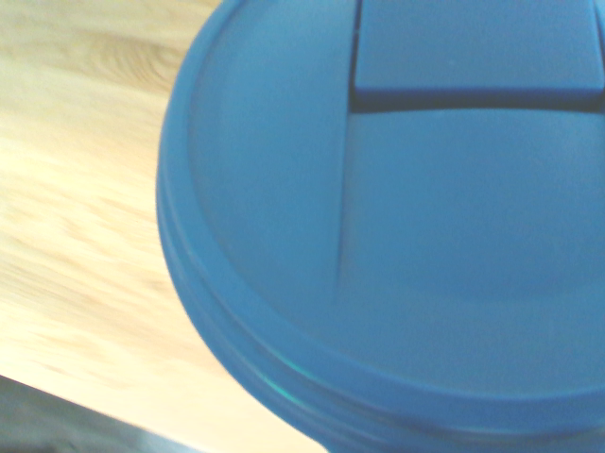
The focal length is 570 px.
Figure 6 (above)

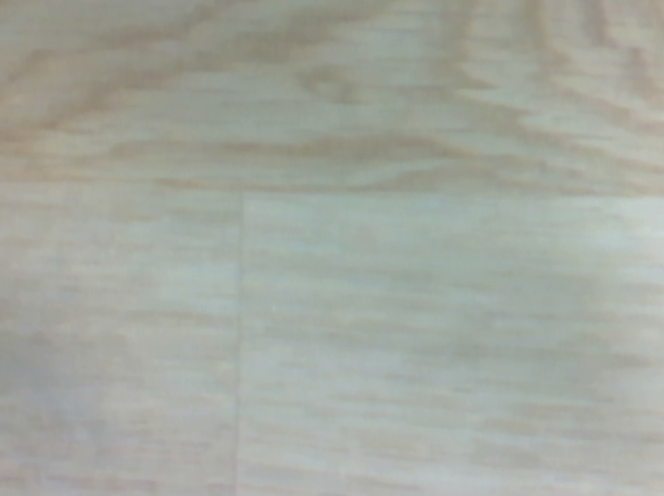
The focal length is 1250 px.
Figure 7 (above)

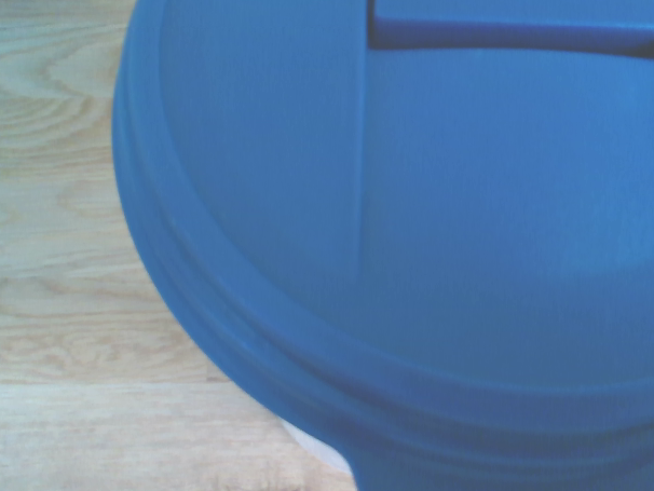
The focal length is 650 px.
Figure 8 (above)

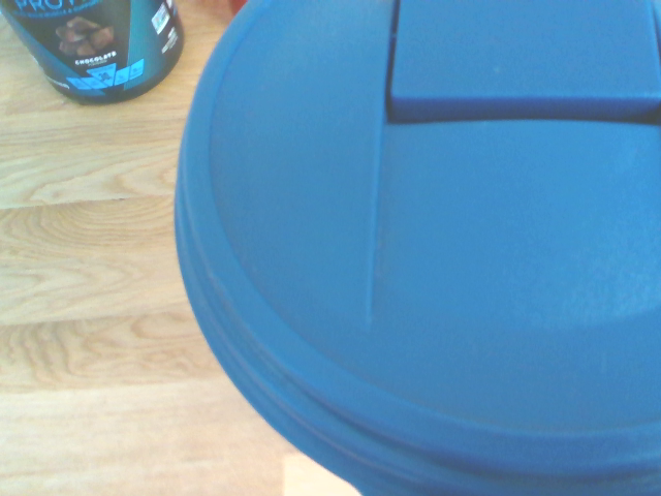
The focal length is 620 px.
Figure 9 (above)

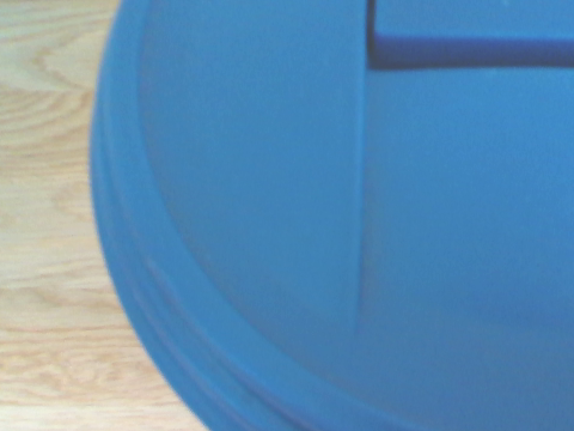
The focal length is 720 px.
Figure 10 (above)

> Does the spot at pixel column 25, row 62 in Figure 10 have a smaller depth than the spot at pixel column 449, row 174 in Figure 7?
nope
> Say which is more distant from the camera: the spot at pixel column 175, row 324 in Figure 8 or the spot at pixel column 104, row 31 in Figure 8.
spot at pixel column 104, row 31 in Figure 8
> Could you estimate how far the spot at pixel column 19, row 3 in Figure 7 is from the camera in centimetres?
20.9
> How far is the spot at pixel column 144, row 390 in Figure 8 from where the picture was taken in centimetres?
28.9
